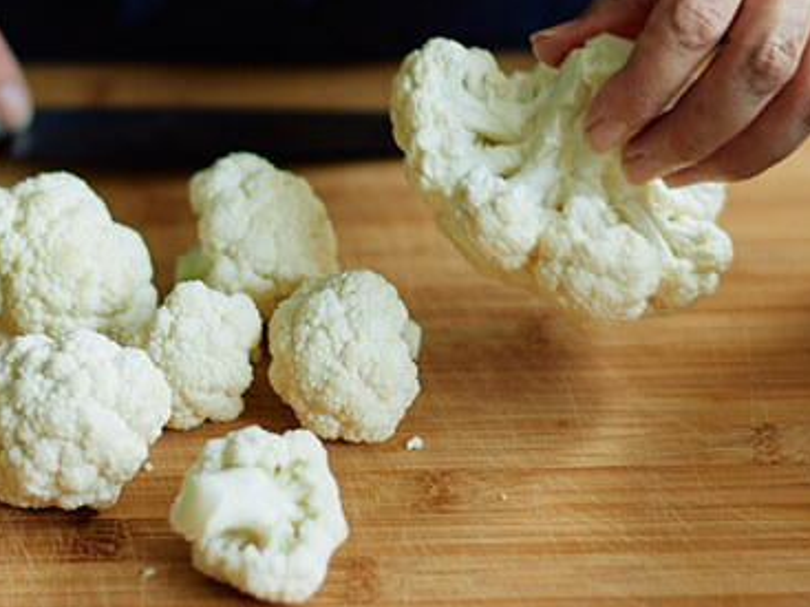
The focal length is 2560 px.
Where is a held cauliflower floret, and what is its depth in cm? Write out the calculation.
Pixel: (550, 186)
Opposite edges: (400, 71), (700, 296)
Apparent size = sqrt((700 - 400)^2 + (296 - 71)^2) = 375 px
Real size ≈ 12.4 cm
Depth = focal length * real size / apparent size = 2560 * 12.4 / 375 = 84.7 cm
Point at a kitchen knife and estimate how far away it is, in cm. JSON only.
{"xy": [45, 140], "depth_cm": 94.9}
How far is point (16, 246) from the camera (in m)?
0.84
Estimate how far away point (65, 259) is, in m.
0.84
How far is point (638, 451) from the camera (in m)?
0.82
